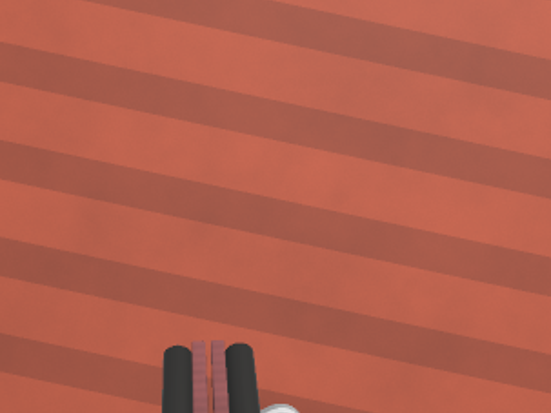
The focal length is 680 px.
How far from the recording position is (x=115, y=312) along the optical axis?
31.2cm

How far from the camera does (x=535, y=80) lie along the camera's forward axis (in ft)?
1.05

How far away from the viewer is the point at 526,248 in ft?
1.08

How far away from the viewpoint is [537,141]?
12.77 inches

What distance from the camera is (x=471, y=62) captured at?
0.32 metres

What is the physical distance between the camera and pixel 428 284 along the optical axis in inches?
12.84

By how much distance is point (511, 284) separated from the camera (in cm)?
33.0

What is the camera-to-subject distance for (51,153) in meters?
0.30

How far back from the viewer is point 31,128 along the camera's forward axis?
0.30 m

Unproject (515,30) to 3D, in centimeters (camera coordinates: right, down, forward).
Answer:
(10.8, -8.0, 31.8)
